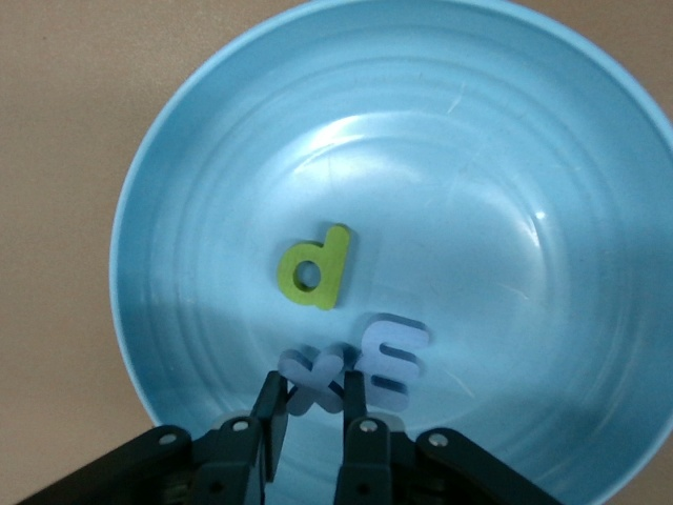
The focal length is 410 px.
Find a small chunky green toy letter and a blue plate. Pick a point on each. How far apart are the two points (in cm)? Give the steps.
Small chunky green toy letter: pixel (328, 257), depth ≈ 15.0 cm
Blue plate: pixel (491, 160), depth ≈ 14.3 cm
Gap in the image plane ≈ 6.7 cm
Depth gap = 15.0 − 14.3 = 0.7 cm
Total distance = √(gap in the image plane² + depth gap²) = √(6.7² + 0.7²) = 6.7 cm
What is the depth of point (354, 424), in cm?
12.0
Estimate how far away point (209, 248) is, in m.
0.161
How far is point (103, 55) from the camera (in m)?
0.158
